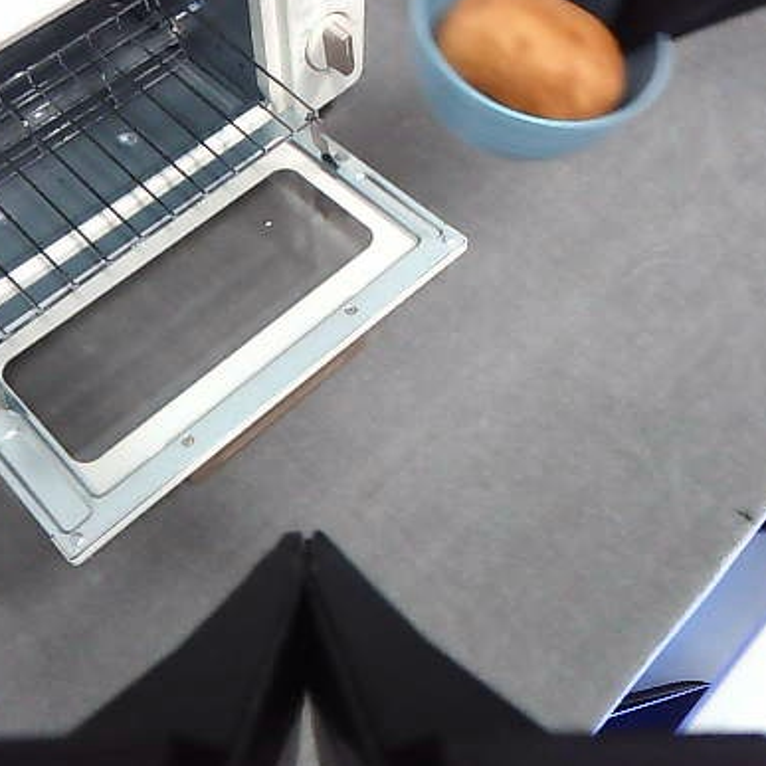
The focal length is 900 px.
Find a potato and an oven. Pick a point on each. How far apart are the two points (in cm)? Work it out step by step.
Potato: at (523, 44), depth ≈ 41.4 cm
Oven: at (72, 192), depth ≈ 58.6 cm
Difference across the image ≈ 25.3 cm
Depth difference = 58.6 − 41.4 = 17.2 cm
Distance = √(difference across the image² + depth difference²) = √(25.3² + 17.2²) = 30.6 cm
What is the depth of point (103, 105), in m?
0.624
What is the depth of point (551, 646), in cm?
46.7
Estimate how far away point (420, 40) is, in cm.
43.2
